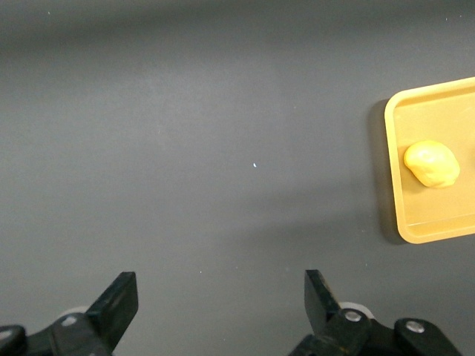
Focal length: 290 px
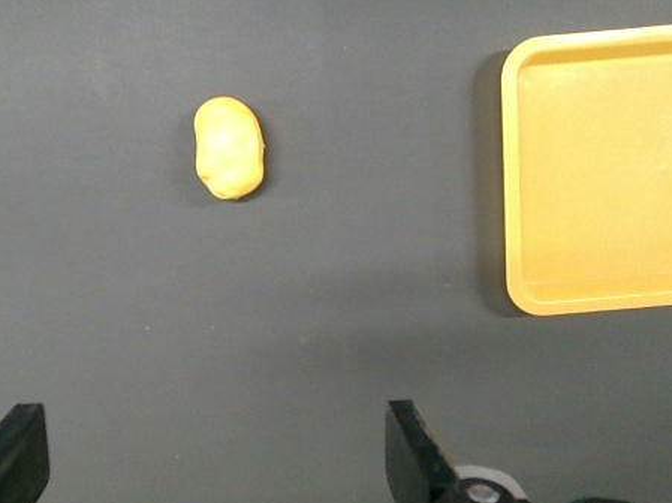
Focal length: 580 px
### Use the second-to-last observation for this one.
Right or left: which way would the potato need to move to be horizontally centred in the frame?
Left

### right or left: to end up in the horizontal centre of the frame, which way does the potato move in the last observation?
Right

